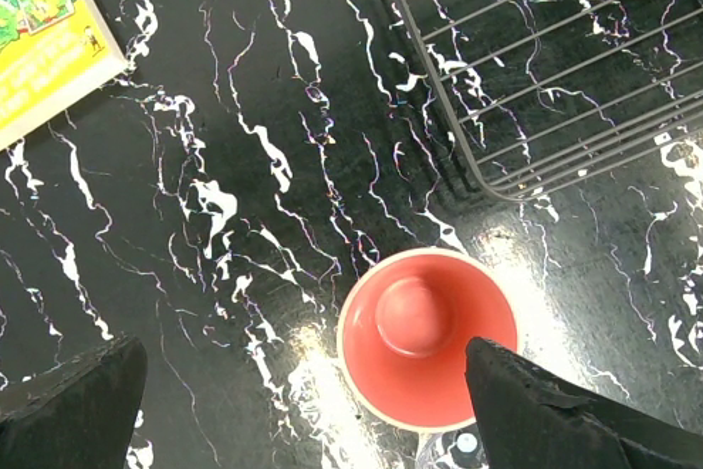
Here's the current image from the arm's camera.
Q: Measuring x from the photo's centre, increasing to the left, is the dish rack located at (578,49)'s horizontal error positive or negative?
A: Negative.
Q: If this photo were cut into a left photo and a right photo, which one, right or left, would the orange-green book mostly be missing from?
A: Right.
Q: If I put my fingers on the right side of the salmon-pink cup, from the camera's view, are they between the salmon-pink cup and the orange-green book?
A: No.
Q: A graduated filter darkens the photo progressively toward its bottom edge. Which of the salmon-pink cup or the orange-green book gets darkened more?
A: The salmon-pink cup.
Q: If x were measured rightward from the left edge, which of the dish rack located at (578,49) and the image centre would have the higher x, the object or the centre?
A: The object.
